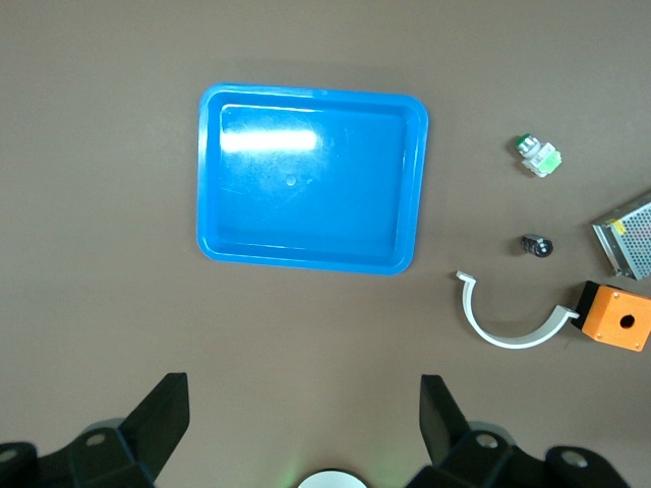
**How far does the camera sit from the spot at pixel x=196, y=428 (cm)? Round it. Number only.**
70

**If you measured from the camera, would the spot at pixel x=622, y=438 or the spot at pixel x=442, y=36 be closer?**
spot at pixel x=442, y=36

**Not the pixel distance, the real one: how far is the spot at pixel x=442, y=36 from the spot at pixel x=416, y=31 (cm)? Round it. Number only.**
4

**So how far away from us is the spot at pixel x=636, y=233 in this picture (cm)? Round it. Number only.**
57

**Can you tell me whether the spot at pixel x=342, y=337 or the spot at pixel x=416, y=31 is closer to the camera?**
spot at pixel x=416, y=31

**Judge whether the spot at pixel x=92, y=102 lies more than 30 centimetres away from the camera.**
Yes.

